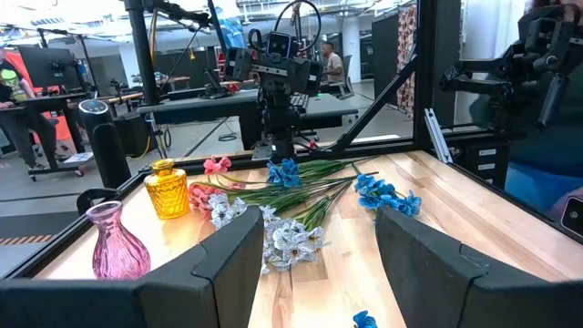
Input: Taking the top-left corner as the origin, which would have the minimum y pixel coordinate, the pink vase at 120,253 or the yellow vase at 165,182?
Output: the yellow vase
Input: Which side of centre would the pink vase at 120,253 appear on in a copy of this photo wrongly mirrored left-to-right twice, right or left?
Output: left
